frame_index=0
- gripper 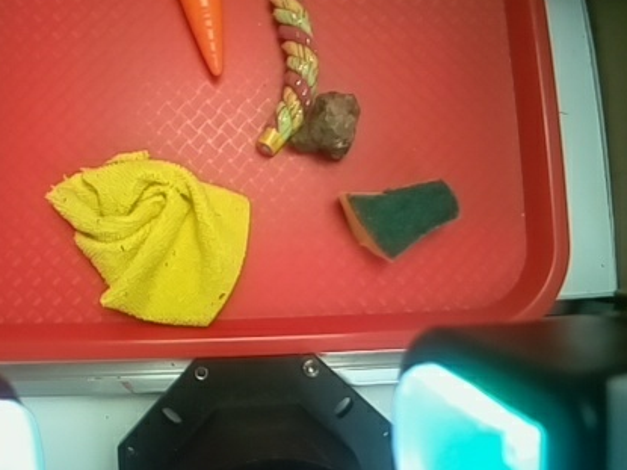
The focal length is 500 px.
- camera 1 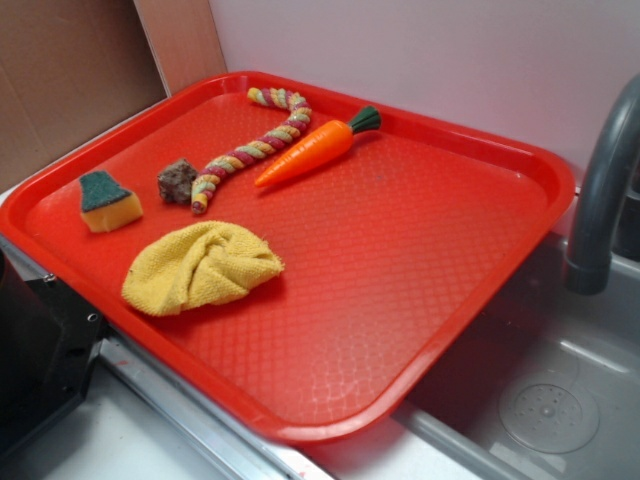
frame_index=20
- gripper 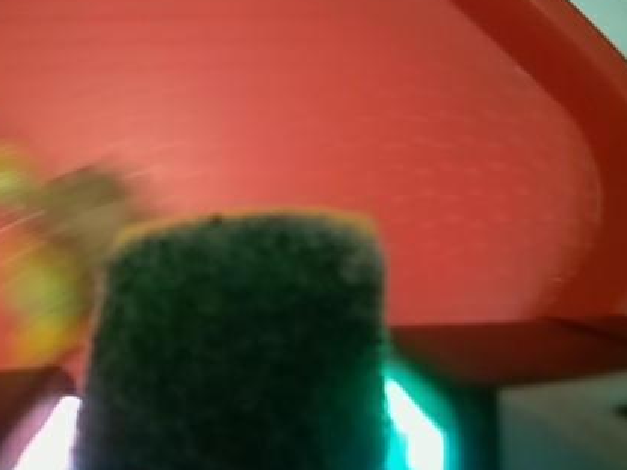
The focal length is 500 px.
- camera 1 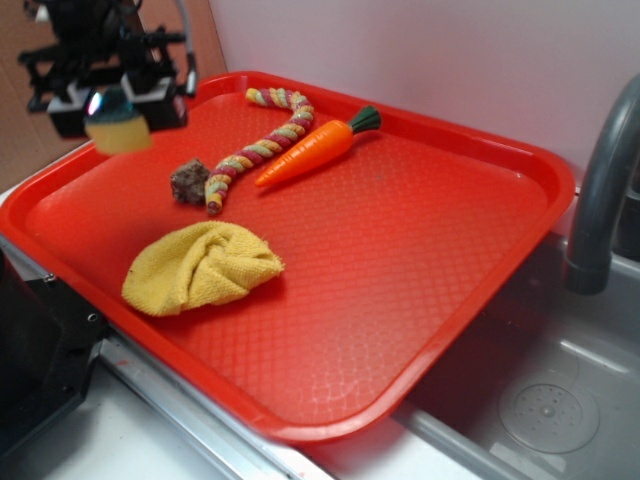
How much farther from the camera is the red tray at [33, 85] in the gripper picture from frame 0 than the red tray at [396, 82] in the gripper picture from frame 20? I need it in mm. 103
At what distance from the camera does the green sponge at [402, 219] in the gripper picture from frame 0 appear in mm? 277
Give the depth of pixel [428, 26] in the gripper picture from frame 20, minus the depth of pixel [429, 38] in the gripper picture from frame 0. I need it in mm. -152
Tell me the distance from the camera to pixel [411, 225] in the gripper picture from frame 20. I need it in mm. 162
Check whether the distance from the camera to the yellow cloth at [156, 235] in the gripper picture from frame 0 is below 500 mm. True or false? true
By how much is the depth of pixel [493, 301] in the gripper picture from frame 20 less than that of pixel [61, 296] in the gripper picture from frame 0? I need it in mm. 99
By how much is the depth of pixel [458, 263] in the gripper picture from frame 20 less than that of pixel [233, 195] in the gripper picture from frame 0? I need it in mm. 112
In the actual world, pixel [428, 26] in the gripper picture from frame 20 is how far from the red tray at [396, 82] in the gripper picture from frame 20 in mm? 23
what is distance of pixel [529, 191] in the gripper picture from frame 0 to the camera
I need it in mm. 323
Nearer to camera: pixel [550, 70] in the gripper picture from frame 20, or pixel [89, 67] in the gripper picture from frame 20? pixel [89, 67] in the gripper picture from frame 20
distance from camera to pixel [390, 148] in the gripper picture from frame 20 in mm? 162
